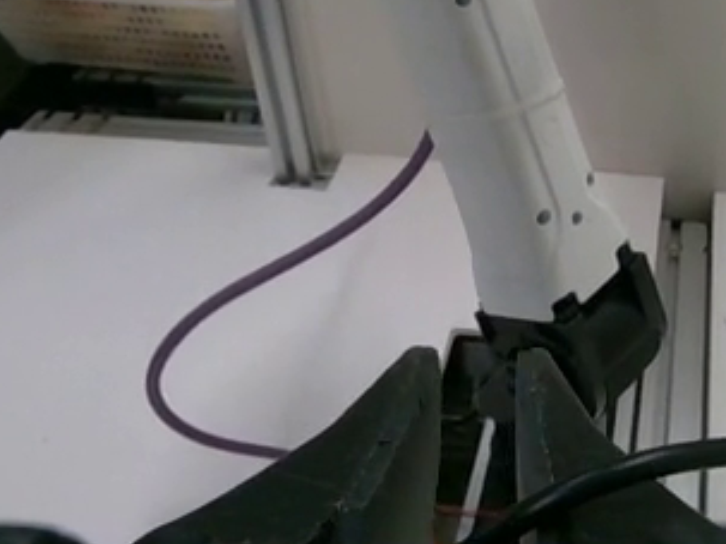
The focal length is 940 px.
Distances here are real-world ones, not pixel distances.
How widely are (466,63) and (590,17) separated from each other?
1.068ft

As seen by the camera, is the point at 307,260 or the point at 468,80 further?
the point at 307,260

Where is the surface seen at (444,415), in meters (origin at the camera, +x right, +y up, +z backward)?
(0.051, -0.089, -0.584)

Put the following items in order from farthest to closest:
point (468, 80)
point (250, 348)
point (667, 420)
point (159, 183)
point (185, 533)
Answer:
point (159, 183)
point (250, 348)
point (667, 420)
point (468, 80)
point (185, 533)

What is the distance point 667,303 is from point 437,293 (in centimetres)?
16.7

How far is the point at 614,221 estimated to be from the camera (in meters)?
0.427

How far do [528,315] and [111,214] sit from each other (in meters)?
0.472

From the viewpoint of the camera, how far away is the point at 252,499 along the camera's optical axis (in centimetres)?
8.9

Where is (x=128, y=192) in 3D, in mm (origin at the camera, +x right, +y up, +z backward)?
(-193, 67, -826)

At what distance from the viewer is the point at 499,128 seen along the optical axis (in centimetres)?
38.9

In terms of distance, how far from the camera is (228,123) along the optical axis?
90.6 centimetres

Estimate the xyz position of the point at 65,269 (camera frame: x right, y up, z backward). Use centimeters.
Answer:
(-22.2, 0.2, -75.6)

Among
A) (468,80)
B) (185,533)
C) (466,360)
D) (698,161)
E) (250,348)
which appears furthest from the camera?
(698,161)

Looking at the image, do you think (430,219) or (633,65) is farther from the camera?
(430,219)

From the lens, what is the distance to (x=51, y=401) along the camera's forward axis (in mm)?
649

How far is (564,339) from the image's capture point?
0.420 metres

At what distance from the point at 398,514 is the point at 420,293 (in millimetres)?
580

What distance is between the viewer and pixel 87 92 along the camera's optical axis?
0.992m

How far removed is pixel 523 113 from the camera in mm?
388

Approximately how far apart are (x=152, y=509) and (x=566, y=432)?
501 millimetres

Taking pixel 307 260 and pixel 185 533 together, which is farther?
pixel 307 260

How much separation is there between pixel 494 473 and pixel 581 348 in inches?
5.56

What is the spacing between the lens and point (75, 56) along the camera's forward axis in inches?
39.47
